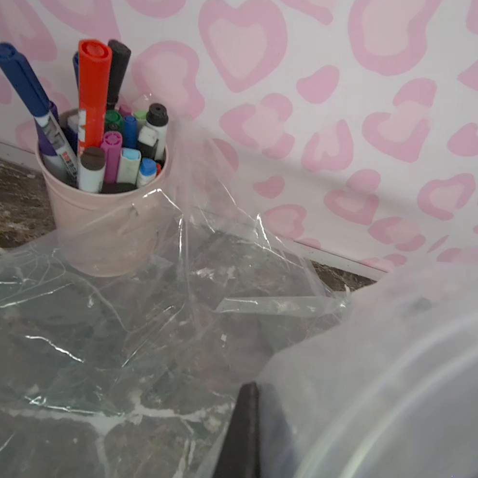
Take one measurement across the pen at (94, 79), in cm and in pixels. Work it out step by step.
Real size ≈ 6.3 cm
Edge pixels: (94, 146), (95, 40)
Size in pixels = √((95 - 94)² + (146 - 40)²) = 106 px
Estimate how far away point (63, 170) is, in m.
0.249
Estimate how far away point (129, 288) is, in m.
0.314
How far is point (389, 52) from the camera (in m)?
0.270
